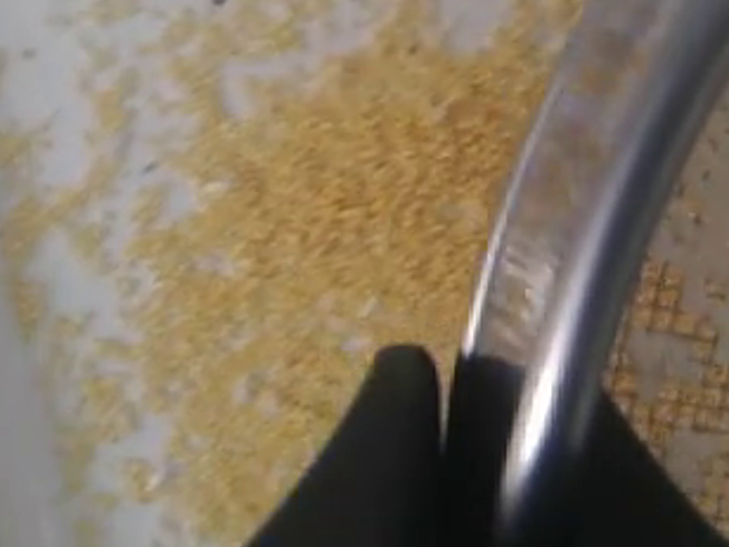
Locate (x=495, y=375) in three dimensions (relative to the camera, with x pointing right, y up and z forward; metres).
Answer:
(0.011, -0.008, 0.094)

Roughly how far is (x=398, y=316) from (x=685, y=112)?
0.135m

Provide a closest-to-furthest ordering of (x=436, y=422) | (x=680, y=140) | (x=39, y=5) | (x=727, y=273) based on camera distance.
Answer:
(x=680, y=140), (x=436, y=422), (x=727, y=273), (x=39, y=5)

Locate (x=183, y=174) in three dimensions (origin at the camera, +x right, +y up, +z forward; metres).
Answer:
(-0.031, 0.017, 0.201)

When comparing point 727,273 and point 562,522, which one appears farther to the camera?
point 727,273

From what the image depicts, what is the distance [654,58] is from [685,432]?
0.192 feet

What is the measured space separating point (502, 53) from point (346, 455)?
0.413 ft

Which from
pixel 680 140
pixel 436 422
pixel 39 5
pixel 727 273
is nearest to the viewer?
pixel 680 140

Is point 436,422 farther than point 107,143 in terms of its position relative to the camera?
No

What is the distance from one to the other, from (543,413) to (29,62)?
0.445 feet

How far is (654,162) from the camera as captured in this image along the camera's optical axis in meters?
0.079

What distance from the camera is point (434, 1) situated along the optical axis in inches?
8.01

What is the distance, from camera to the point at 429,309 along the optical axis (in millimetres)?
212

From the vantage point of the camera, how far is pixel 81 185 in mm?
199

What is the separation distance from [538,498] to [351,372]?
0.125m

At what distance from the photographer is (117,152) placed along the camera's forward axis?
0.199 m

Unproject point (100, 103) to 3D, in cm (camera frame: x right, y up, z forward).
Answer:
(-4.4, 2.9, 19.7)

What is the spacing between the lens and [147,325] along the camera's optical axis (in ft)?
0.670

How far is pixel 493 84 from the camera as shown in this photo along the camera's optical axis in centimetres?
20.8

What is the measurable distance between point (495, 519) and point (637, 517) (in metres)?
0.010

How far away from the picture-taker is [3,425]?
20.2cm

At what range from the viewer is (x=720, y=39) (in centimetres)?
7.8

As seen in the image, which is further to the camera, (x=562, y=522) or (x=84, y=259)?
(x=84, y=259)
